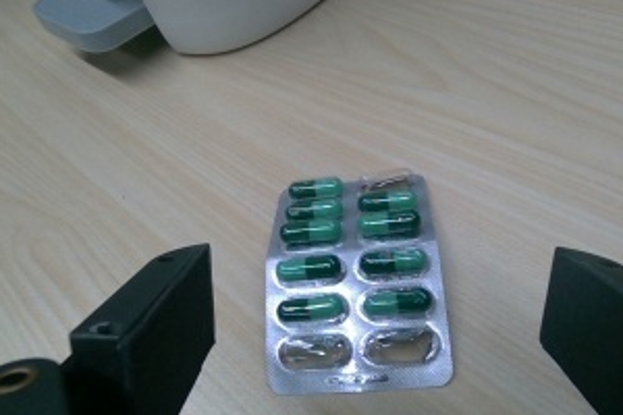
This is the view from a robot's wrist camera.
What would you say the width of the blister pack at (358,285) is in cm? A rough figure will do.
6

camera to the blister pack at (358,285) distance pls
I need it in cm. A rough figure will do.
14

